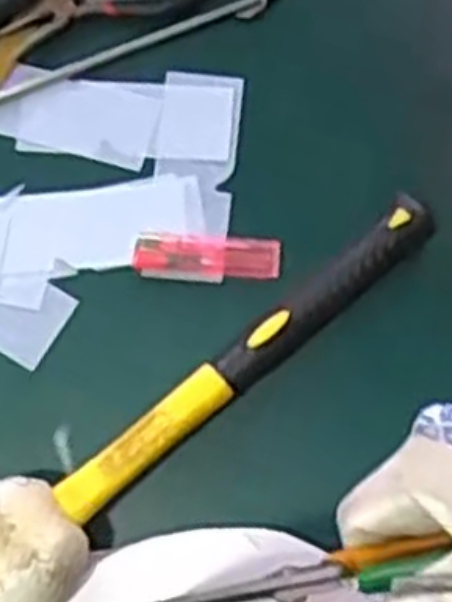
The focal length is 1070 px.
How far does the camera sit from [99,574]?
535 mm

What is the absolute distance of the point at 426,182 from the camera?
57.7cm

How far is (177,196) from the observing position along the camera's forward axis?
59.0cm

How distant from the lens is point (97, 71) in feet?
2.01

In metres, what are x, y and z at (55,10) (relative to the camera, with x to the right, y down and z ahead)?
(-0.099, -0.168, 0.612)

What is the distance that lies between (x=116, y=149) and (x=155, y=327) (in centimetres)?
10.4

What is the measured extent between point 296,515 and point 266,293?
0.12m

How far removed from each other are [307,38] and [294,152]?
7.3 cm

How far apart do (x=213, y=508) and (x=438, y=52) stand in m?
0.29

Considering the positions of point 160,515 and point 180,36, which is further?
point 180,36

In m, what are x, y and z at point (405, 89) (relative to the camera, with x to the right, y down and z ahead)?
(0.103, -0.121, 0.602)

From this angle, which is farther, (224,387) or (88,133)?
(88,133)

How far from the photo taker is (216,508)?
543mm

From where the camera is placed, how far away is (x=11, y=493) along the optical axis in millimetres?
515

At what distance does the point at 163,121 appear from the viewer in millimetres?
602

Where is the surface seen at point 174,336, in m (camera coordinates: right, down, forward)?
(-0.027, 0.019, 0.575)

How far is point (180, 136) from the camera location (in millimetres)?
599

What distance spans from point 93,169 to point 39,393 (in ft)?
0.41

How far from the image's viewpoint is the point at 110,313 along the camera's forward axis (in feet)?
1.91

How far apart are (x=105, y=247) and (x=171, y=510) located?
0.14 m
